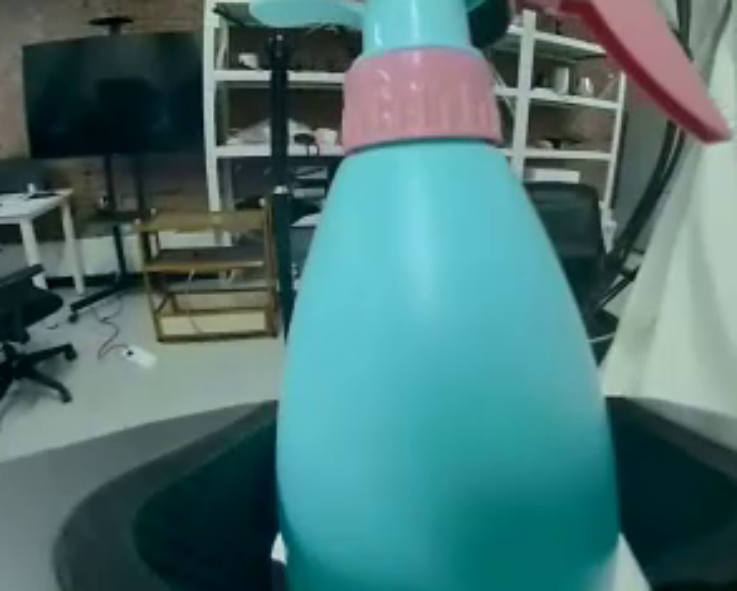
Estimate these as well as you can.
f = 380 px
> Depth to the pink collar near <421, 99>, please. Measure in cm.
Estimated at 6 cm.
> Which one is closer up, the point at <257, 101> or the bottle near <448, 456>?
The bottle near <448, 456> is nearer the lens.
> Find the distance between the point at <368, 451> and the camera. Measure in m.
That's 0.06 m.
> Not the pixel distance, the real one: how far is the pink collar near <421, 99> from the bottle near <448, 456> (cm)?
Approximately 6 cm.
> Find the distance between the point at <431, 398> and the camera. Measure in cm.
Estimated at 6 cm.
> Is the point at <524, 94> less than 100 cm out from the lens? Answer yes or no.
no
